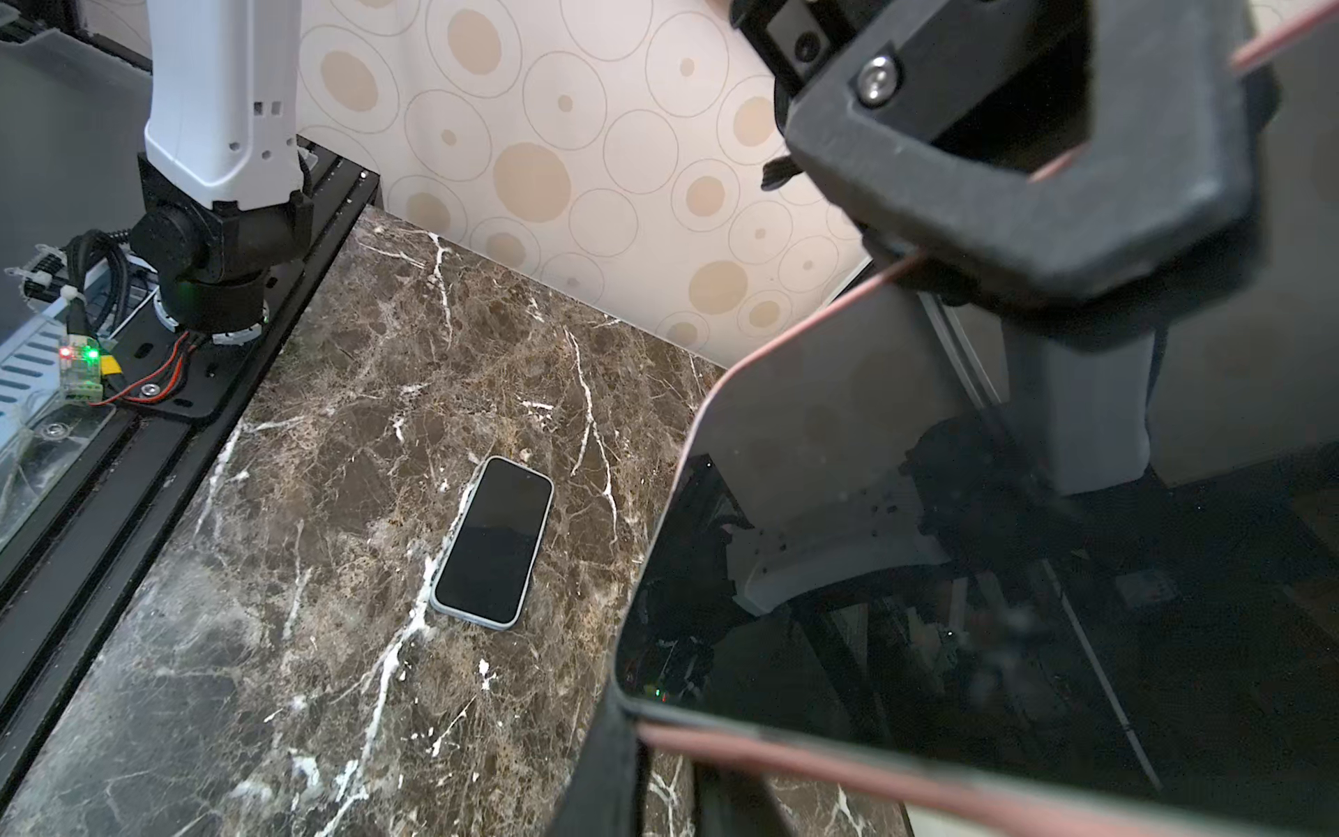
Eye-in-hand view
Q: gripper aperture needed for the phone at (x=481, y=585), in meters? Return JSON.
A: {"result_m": 0.072}
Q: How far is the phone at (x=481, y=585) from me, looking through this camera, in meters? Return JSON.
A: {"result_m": 0.400}
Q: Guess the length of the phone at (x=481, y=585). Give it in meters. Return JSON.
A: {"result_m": 0.148}
